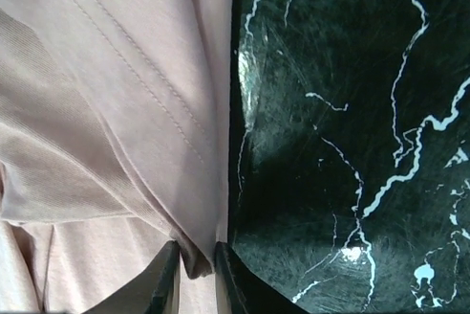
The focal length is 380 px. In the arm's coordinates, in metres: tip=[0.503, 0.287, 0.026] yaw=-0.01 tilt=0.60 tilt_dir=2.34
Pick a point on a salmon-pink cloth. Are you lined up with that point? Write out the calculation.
Salmon-pink cloth: pixel (59, 101)
Going straight down, the gripper lands at: (196, 250)
Offset right in the picture ~ -0.056 m
Offset up in the picture ~ 0.055 m
Picture right, in the arm's axes = (cos(yaw), sin(yaw)) = (cos(-0.01), sin(-0.01)) = (1.000, -0.010)
Picture up, in the arm's axes = (-sin(yaw), cos(yaw)) = (0.010, 1.000)
Move = offset right * picture right + offset up * picture up = -0.056 * (1.000, -0.010) + 0.055 * (0.010, 1.000) = (-0.055, 0.056) m
Target = tip + move = (0.503, 0.287) + (-0.055, 0.056) = (0.448, 0.343) m
Length of the move = sqrt((-0.055)**2 + 0.056**2) = 0.078 m
Lined up (within 0.02 m)? 0.078 >= 0.02, so no
